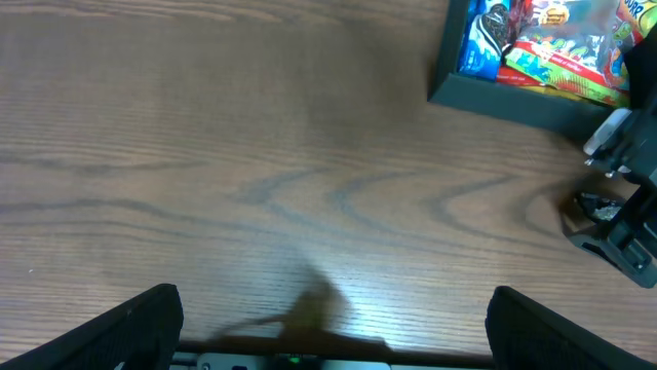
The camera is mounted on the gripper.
where's the blue Oreo pack at (x=487, y=34) from the tool tip, lateral vertical and depth
Answer in a sentence.
=> Relative to the gripper's fingertips, the blue Oreo pack at (x=487, y=34) is positioned 147 mm right, 63 mm up and 271 mm forward.
Tell me how far the end effector's fingertips are from the box at (x=573, y=118). Answer in a sentence.
=> Measured from the fingertips, the box at (x=573, y=118) is 373 mm away.
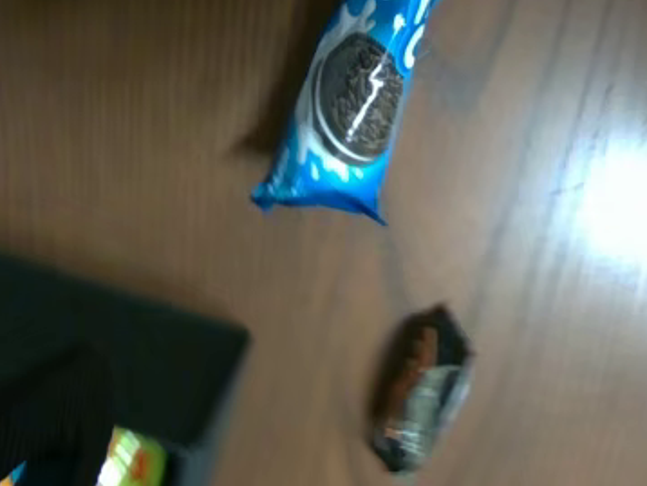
where's the small dark candy at (x=421, y=392) from the tool tip, lateral vertical and depth
Answer in a sentence.
=> Relative to the gripper's fingertips, the small dark candy at (x=421, y=392) is positioned 10 mm right, 127 mm down and 126 mm forward.
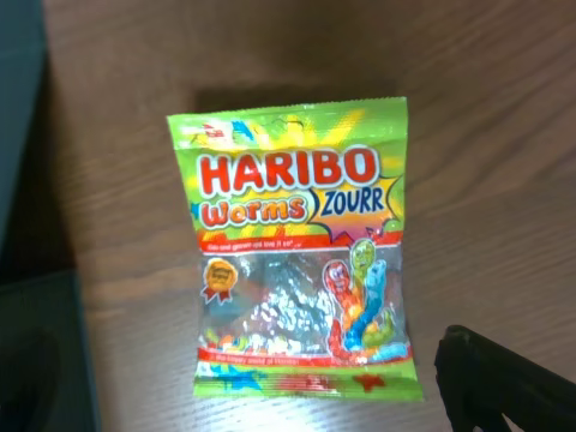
where's the bag at (x=293, y=168) from the tool tip, lateral vertical and depth
Answer in a sentence.
=> Relative to the gripper's fingertips, the bag at (x=293, y=168) is positioned 27 mm right, 0 mm up and 149 mm forward.
